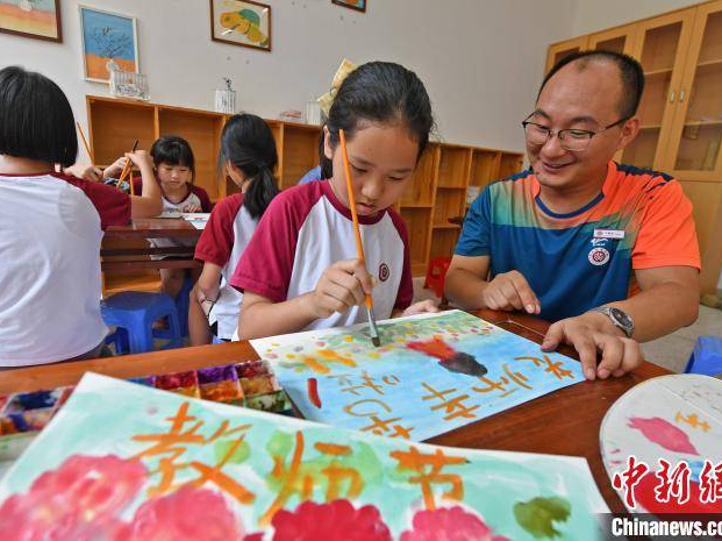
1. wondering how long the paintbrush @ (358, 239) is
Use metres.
0.291
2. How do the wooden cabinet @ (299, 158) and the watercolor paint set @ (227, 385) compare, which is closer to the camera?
watercolor paint set
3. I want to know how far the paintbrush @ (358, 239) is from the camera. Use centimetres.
70.3
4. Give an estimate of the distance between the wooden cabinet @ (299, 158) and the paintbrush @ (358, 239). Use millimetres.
2673
